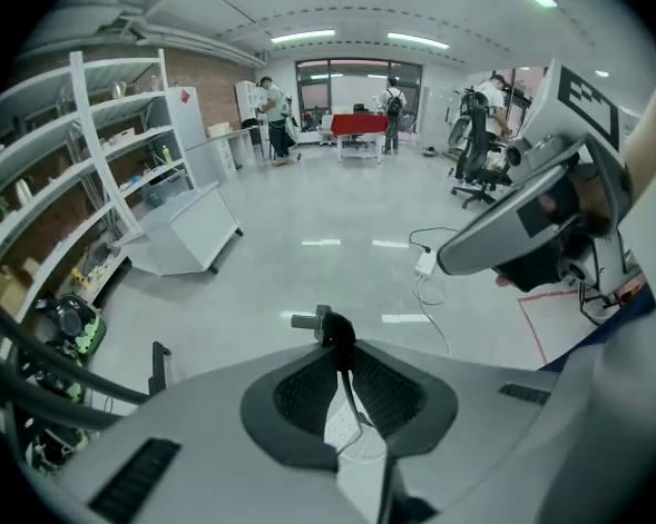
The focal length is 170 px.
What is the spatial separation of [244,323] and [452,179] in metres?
3.058

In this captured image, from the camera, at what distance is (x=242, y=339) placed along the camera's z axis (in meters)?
0.672

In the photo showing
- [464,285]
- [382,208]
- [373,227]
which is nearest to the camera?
[464,285]

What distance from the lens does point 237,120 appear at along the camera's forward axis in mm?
2945

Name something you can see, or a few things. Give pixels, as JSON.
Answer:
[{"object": "black cable", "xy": [335, 328]}]

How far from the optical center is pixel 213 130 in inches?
84.98

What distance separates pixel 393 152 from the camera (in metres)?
3.267

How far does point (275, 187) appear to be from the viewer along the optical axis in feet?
6.340

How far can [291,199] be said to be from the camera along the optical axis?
1629 mm

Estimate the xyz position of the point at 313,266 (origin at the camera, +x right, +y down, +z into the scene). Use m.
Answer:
(-0.082, 0.025, 0.953)

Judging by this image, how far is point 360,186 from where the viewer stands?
1776mm

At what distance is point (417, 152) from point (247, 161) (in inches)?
154.16

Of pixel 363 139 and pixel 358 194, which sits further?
pixel 363 139

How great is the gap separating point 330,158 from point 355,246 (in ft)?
8.653

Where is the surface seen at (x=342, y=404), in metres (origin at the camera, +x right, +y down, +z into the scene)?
(0.042, 0.483, 0.468)

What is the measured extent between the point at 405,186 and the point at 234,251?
188.7 centimetres

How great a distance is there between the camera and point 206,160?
191.7cm

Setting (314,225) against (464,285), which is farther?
(314,225)
